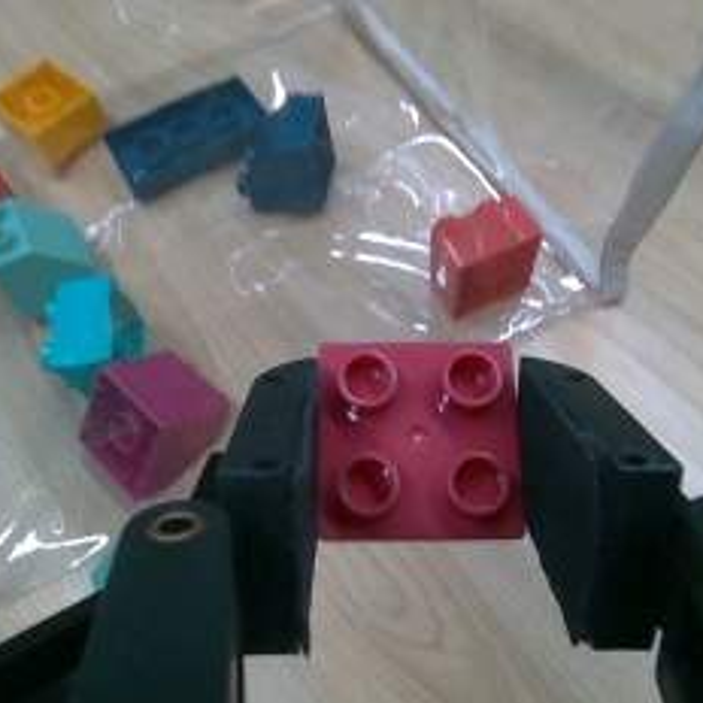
(1) Which statement about distance from the camera is true: the pink brick located at (419,446) is nearer or the dark blue block located at (195,131) is nearer?
Solution: The pink brick is nearer.
(2) A speaker who always confuses left and right asks for 'the left one' of the dark blue block located at (195,131) and the pink brick located at (419,446) in this picture. Which do they actually want, the dark blue block located at (195,131) or the pink brick located at (419,446)?
Solution: The pink brick.
(3) If someone looked at this image through the back of the sheet, on which side of the pink brick located at (419,446) would they see the dark blue block located at (195,131), left or right?
Solution: Right.
